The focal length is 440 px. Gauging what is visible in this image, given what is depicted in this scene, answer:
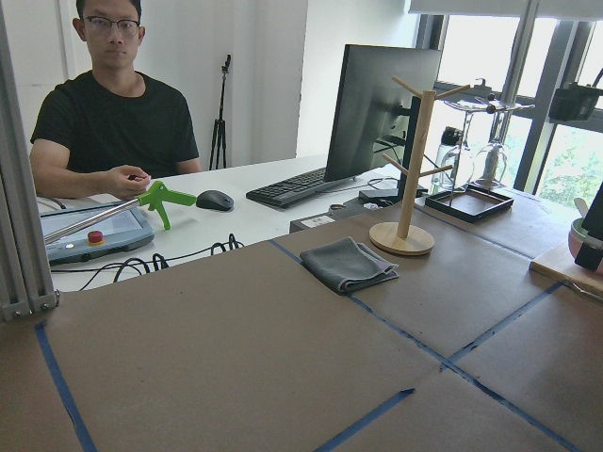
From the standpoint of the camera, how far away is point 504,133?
1.15m

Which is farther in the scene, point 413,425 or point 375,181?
point 375,181

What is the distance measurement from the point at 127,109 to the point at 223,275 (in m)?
0.92

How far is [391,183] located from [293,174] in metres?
0.34

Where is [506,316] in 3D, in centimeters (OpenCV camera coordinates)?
(31.5, 13.6, 67.4)

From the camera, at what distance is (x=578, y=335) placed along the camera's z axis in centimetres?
64.4

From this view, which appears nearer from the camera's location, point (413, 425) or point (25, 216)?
point (413, 425)

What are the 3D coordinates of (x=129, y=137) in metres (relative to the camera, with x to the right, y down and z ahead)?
(-0.552, -0.291, 1.404)

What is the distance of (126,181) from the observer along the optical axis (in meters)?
1.09

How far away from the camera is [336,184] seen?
4.746 ft

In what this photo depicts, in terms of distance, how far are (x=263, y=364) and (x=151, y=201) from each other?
2.035ft

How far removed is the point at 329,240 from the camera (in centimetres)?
85.7

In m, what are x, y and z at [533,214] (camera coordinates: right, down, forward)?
(0.582, -0.036, 1.099)

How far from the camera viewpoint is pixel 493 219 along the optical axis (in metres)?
1.04

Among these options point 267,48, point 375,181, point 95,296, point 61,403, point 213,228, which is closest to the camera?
point 61,403

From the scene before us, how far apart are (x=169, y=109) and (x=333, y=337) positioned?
1.15 m

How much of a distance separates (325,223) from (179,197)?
370mm

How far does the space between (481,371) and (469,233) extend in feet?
1.49

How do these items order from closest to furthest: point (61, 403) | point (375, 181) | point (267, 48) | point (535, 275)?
point (61, 403) < point (535, 275) < point (375, 181) < point (267, 48)

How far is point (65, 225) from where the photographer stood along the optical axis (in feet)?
3.20

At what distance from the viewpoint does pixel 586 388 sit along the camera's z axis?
0.54m

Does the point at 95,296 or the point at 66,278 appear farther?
the point at 66,278

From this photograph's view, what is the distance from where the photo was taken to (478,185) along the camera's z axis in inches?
46.66
